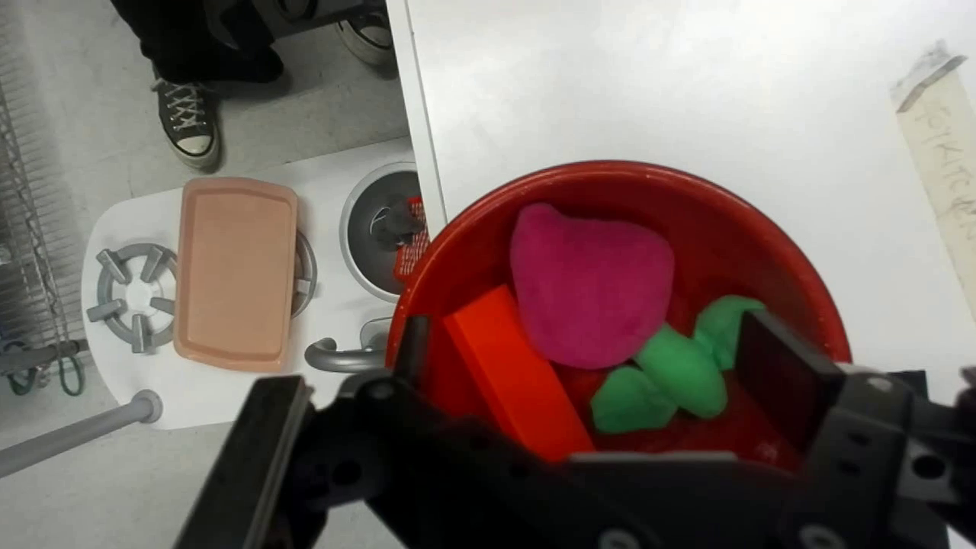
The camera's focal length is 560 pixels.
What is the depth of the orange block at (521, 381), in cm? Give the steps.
True span ≈ 3.0 cm
Endpoints: (486, 402), (550, 365)
Span in the image = √((550 − 486)² + (402 − 365)²) = 74 px
Distance = focal length × true span / span in the image = 560 × 3.0 / 74 = 22.7 cm
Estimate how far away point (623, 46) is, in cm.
24.4
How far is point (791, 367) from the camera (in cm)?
13.5
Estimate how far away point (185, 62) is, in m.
0.991
